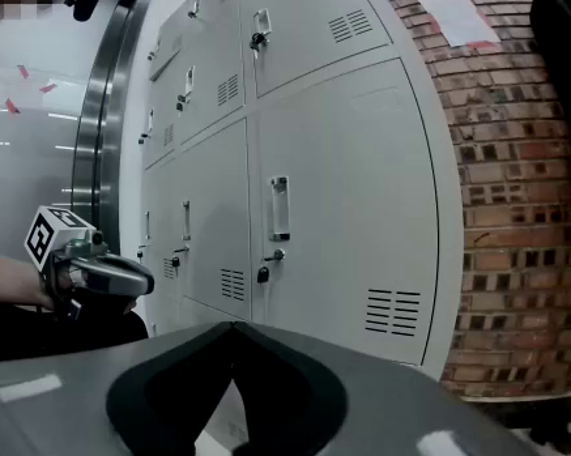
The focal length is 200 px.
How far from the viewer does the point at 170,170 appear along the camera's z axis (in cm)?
53.6

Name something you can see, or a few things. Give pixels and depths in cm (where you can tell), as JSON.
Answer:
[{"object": "brick wall", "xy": [525, 163]}, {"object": "lock", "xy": [278, 254], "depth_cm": 33.5}, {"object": "door handle", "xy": [277, 205], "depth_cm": 34.2}]

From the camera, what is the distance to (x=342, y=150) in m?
0.289

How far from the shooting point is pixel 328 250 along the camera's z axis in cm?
30.0

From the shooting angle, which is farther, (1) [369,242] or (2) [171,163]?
(2) [171,163]

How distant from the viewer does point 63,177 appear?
50.9cm

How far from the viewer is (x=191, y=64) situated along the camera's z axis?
19.67 inches

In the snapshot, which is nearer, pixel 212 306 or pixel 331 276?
pixel 331 276

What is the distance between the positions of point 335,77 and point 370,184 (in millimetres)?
188

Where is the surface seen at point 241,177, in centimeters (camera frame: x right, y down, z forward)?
(-8.7, -10.4, 38.4)

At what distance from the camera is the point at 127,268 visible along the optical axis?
21.0 cm

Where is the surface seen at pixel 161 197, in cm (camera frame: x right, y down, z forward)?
(-40.7, -10.5, 56.6)

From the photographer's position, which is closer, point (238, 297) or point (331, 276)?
point (331, 276)

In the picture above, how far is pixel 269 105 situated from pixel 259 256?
292mm

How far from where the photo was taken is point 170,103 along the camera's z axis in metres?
0.556

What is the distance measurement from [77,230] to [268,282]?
0.321 meters

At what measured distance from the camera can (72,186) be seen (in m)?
0.541

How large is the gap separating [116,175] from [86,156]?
0.253 meters
